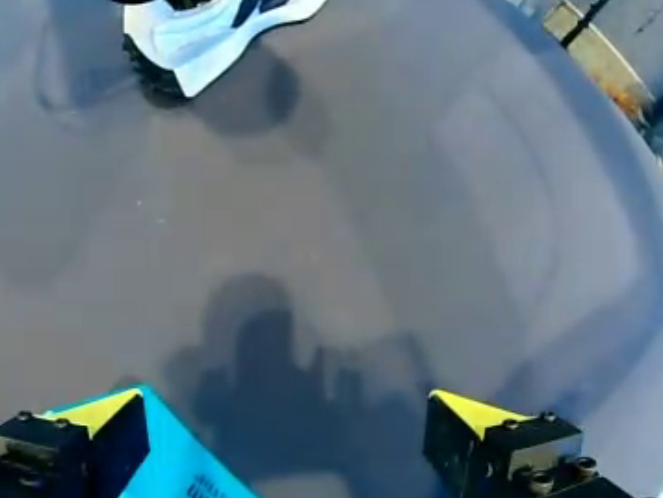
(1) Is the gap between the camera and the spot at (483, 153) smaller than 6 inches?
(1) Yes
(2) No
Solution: (2) No
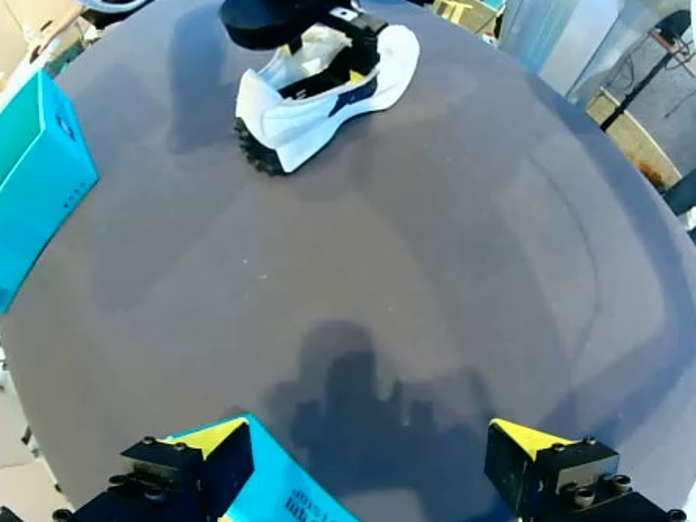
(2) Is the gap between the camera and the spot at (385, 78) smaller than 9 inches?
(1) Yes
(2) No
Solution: (2) No
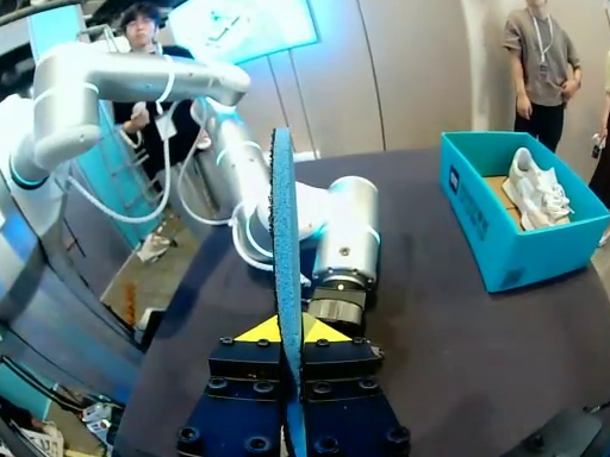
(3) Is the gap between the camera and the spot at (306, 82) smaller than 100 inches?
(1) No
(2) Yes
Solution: (2) Yes
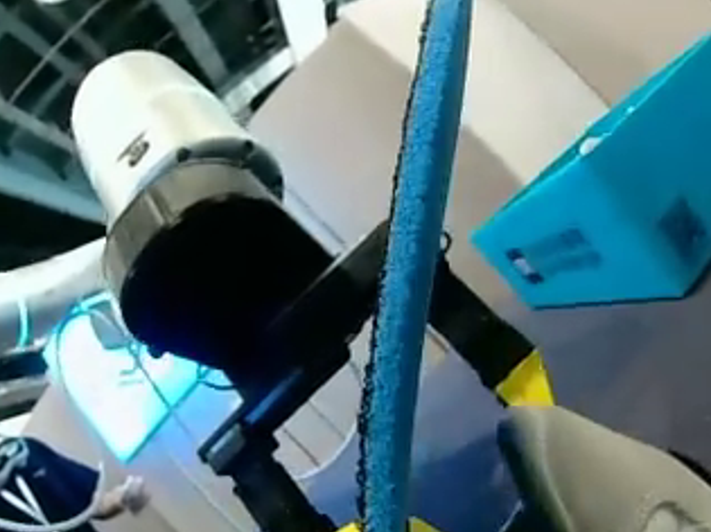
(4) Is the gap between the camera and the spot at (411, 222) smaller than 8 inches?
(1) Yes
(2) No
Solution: (1) Yes
